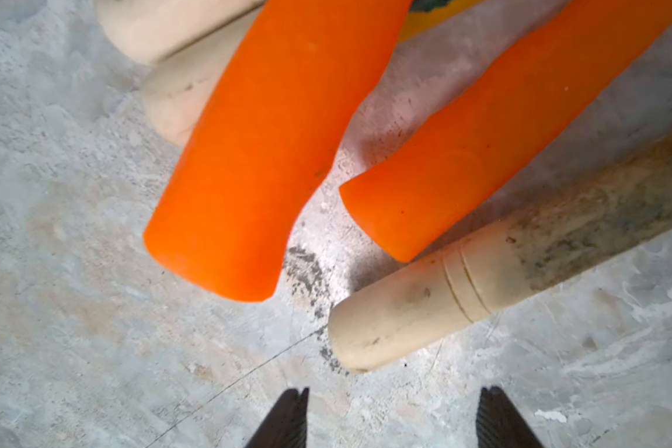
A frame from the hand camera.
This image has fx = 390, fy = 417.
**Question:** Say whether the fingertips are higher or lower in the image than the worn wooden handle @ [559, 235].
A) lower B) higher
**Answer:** A

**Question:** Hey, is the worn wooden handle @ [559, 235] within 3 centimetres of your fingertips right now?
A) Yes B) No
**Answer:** B

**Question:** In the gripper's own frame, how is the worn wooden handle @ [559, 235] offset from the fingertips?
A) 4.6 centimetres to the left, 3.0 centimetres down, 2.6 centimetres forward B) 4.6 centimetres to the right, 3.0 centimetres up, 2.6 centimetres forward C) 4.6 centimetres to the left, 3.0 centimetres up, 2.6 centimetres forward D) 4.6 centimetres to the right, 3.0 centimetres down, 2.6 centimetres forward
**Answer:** B

